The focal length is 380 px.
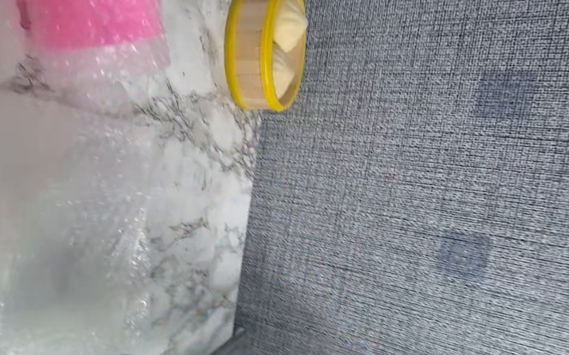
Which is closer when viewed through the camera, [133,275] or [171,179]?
[133,275]

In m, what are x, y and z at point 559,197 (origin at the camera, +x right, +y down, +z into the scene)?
(0.366, 0.030, 0.630)

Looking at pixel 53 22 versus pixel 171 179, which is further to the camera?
pixel 171 179

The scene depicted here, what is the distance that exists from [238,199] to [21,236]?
40.3 cm

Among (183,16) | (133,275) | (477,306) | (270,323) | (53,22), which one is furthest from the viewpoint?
(270,323)

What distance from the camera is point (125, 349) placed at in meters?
0.380

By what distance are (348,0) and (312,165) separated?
0.272 meters

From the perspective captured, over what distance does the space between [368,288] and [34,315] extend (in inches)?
21.50

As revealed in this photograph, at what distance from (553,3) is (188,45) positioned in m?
0.526

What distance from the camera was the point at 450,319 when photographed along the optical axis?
0.653 metres

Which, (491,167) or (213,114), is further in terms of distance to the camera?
(491,167)

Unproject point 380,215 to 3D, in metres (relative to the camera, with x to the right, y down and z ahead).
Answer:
(0.150, 0.063, 0.688)

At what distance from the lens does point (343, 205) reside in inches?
27.71

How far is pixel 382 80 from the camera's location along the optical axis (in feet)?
2.293

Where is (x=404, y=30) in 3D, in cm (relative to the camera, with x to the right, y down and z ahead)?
(18.2, -22.1, 69.5)

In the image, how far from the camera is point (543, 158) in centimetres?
63.8

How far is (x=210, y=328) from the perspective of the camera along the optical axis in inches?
23.18

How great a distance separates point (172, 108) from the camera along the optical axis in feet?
1.341

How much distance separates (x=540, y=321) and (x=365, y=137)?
1.139 ft

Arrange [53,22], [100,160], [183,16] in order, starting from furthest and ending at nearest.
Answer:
[183,16] > [100,160] > [53,22]

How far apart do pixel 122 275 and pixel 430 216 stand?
1.625ft

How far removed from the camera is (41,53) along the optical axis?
9.45 inches

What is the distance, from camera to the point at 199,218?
508 millimetres
